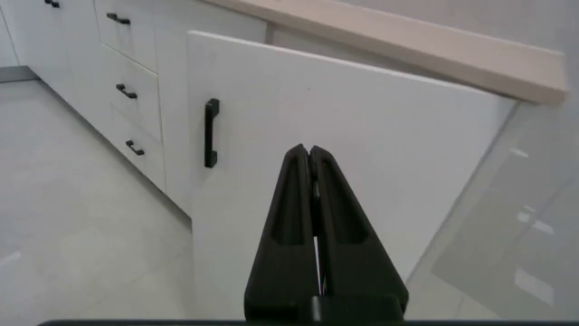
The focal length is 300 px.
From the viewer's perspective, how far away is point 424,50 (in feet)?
1.227

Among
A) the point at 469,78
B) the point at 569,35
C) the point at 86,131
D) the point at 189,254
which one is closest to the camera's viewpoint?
the point at 469,78

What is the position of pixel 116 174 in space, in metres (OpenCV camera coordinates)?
(-0.717, 0.043, 1.226)

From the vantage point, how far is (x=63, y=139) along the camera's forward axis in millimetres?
1391

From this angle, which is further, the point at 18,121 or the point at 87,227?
the point at 18,121

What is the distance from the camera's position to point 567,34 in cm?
69.0

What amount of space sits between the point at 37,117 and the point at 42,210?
76.7 centimetres

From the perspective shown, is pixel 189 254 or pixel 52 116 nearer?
pixel 189 254

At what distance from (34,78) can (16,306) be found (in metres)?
1.696

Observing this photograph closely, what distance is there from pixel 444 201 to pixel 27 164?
5.060ft

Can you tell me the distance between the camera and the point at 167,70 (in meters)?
0.835

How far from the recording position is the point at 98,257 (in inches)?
35.72

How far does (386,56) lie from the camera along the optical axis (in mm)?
415

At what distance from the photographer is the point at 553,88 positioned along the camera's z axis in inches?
11.88

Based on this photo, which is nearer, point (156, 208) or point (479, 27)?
point (479, 27)

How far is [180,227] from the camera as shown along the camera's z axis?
103.1cm

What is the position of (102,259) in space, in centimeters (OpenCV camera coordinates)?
(-57.1, 29.3, 90.3)

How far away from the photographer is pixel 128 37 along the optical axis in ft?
3.106

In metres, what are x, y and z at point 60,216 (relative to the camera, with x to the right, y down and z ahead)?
(-0.797, 0.184, 1.023)

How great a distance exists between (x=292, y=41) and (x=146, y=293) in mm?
778

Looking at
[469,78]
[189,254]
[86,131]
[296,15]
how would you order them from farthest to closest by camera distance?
[86,131]
[189,254]
[296,15]
[469,78]

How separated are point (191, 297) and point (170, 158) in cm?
45.2

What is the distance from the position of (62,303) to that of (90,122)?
3.152 ft
